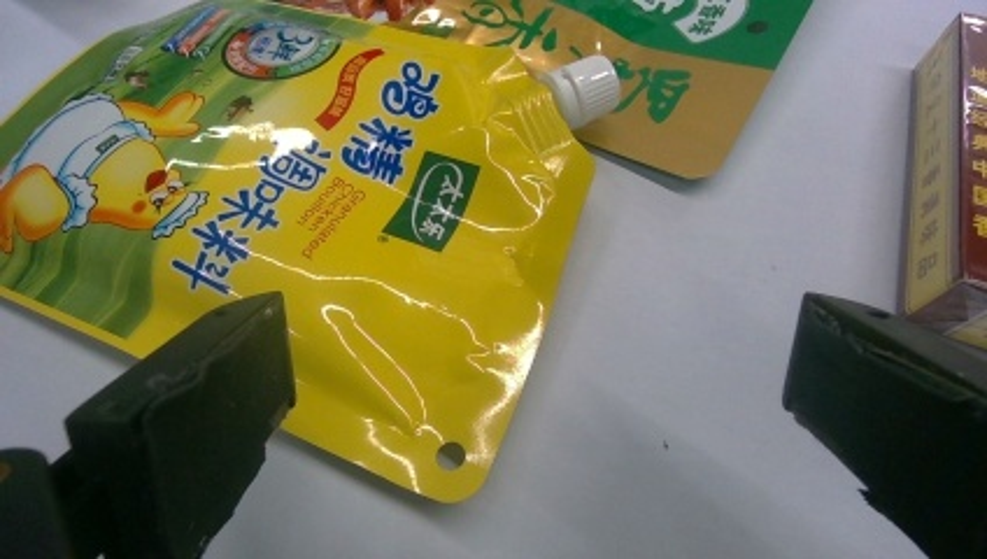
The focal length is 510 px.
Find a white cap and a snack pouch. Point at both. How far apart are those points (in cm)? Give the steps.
White cap: at (585, 82), depth ≈ 16.8 cm
Snack pouch: at (268, 145), depth ≈ 15.8 cm
Difference across the image ≈ 10.3 cm
Depth difference = 16.8 - 15.8 = 1.0 cm
Distance = √(difference across the image² + depth difference²) = √(10.3² + 1.0²) = 10.3 cm
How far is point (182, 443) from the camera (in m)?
0.060
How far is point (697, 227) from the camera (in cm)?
16.5
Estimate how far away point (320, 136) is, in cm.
16.0
